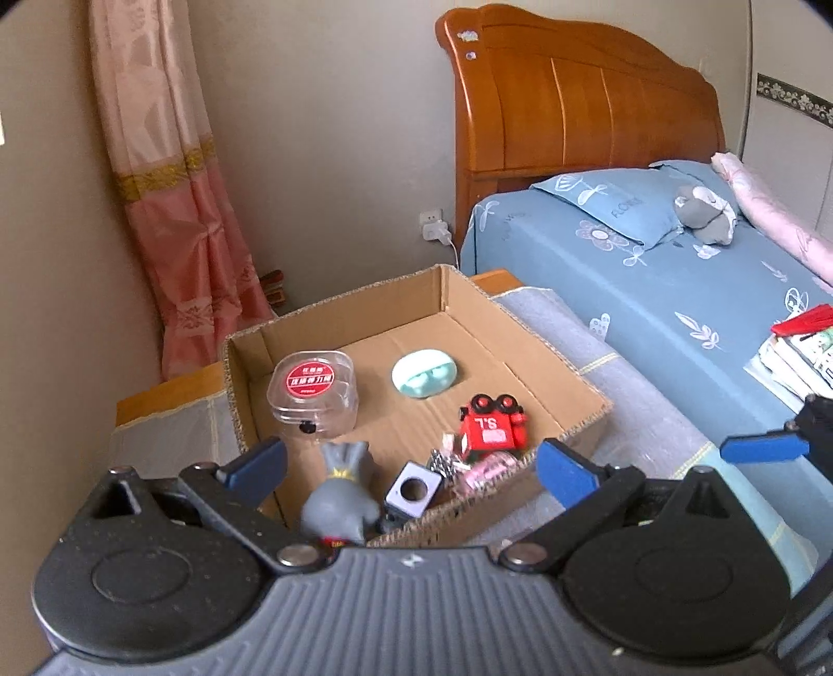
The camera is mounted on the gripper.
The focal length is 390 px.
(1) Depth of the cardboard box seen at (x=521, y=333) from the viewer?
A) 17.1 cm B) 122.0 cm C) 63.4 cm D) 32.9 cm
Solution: D)
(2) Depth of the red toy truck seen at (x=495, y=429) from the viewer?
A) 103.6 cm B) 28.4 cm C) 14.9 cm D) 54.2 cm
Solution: B)
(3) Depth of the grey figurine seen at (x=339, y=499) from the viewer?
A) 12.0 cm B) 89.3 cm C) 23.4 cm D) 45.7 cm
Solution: C)
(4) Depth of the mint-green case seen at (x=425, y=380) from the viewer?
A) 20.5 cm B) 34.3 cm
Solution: B)
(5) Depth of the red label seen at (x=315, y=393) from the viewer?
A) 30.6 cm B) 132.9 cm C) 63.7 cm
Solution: A)
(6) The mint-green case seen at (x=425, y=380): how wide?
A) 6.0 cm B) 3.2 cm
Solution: A)
